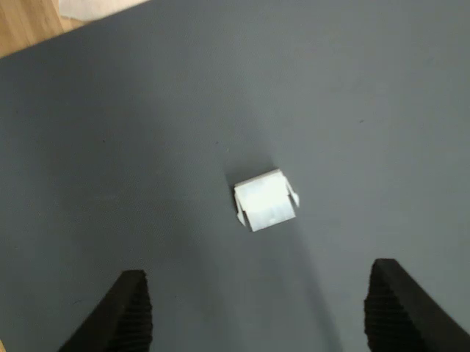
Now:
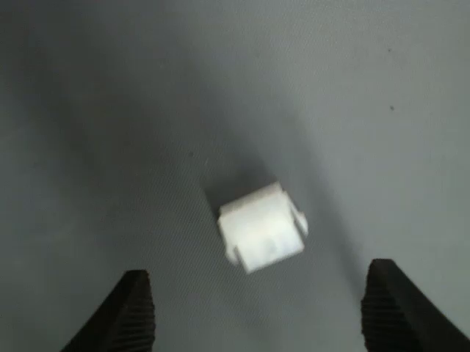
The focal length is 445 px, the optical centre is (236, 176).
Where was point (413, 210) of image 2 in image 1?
[368, 205]
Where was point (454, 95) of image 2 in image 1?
[396, 126]
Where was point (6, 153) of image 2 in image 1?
[84, 140]
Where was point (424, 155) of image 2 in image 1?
[375, 166]
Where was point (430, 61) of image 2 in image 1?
[380, 101]
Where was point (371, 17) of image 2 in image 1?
[341, 69]
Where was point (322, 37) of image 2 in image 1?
[308, 79]
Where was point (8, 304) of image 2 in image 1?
[64, 254]
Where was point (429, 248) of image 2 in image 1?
[379, 236]
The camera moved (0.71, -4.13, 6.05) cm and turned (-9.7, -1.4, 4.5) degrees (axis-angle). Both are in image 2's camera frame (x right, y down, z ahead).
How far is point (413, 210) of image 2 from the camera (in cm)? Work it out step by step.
Same point in image 1: (368, 205)
Lens distortion: small
Corrected for the turn = (368, 205) rotated by (9.7, 1.4, -4.5) degrees = (380, 118)
Disparity in y = 118 − 210 = -92 px
Pixels from centre = 118 − 176 = -58 px
Depth = (focal length × move down − pixels from centre × move ahead) / disparity = (445 × (-4.13) − (-58) × 6.05) / (-92) = (-1837.85 − (-350.9)) / (-92) = -1486.95 / (-92) = 16.2 cm
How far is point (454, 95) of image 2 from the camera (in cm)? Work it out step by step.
Same point in image 1: (396, 126)
Lens distortion: small
Corrected for the turn = (396, 126) rotated by (9.7, 1.4, -4.5) degrees = (407, 33)
Disparity in y = 33 − 95 = -62 px
Pixels from centre = 33 − 176 = -143 px
Depth = (focal length × move down − pixels from centre × move ahead) / disparity = (445 × (-4.13) − (-143) × 6.05) / (-62) = (-1837.85 − (-865.15)) / (-62) = -972.7 / (-62) = 15.7 cm
